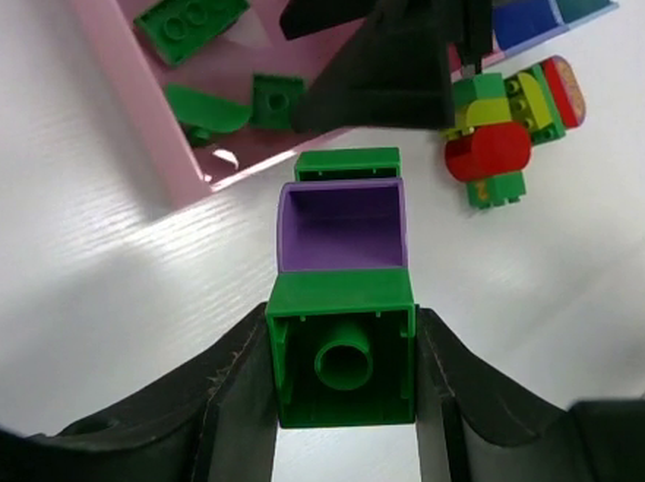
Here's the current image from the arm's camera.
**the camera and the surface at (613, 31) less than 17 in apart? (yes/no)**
No

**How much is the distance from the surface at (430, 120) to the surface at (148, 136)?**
5.9 in

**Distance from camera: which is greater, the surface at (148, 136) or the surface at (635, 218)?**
The surface at (635, 218)

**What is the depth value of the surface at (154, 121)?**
11.6 in

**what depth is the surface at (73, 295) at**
12.2 in

